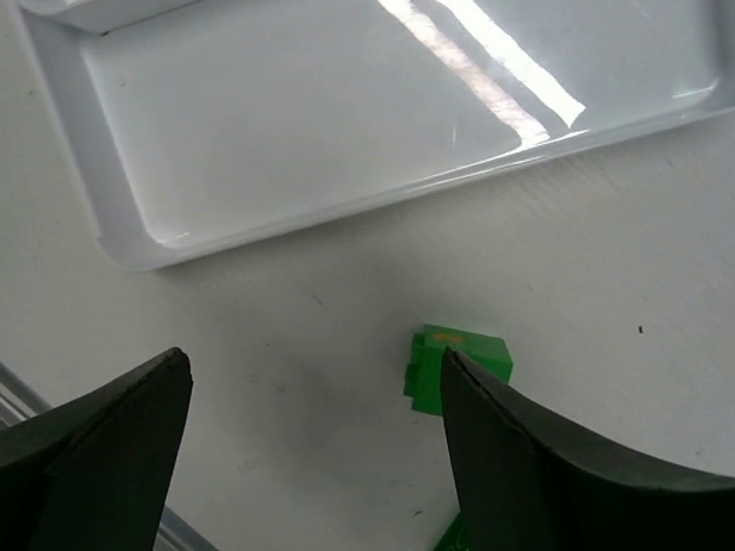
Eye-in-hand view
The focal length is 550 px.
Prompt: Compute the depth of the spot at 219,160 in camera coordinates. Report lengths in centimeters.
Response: around 25.6 cm

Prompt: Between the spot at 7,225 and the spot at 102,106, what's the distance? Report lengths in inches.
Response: around 3.4 in

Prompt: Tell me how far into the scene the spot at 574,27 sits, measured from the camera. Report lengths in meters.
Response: around 0.231 m

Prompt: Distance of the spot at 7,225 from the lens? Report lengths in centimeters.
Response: around 27.5 cm

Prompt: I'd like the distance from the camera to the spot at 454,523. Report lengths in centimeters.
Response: around 28.9 cm

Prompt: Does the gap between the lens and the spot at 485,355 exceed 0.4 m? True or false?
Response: false

